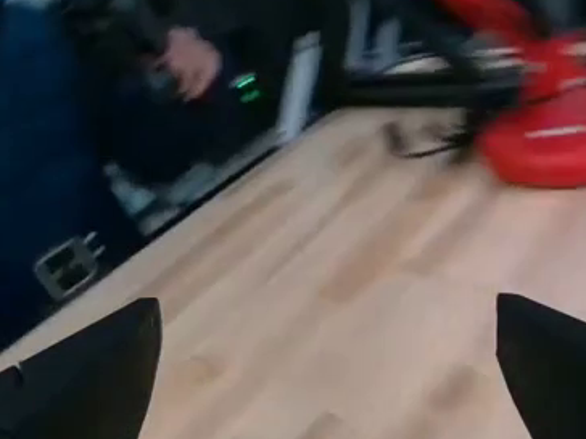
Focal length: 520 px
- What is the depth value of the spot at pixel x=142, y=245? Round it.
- Looks like 57 cm.
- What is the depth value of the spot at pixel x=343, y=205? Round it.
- Looks like 51 cm.
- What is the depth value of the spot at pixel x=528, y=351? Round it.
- Looks like 9 cm.
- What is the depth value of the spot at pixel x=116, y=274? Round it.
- Looks like 53 cm.
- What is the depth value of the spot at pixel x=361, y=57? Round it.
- Looks like 74 cm.
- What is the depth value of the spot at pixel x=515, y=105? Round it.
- Looks like 49 cm.
